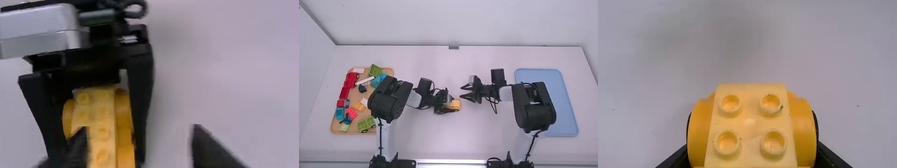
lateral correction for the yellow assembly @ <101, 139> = Left by 2.7 centimetres
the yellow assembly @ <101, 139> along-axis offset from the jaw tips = 4.2 centimetres
